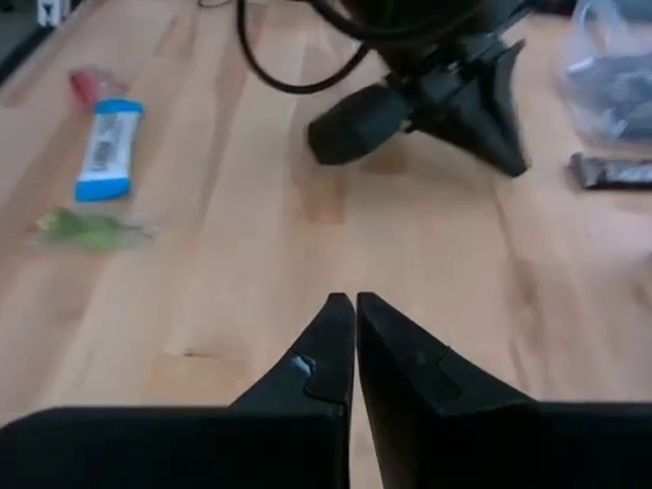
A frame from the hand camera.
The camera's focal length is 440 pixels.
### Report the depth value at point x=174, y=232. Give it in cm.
I'd say 26.2 centimeters.

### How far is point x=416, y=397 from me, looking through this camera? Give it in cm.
Around 6.5 centimeters.

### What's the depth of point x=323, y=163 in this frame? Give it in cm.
Its depth is about 27.4 centimeters.

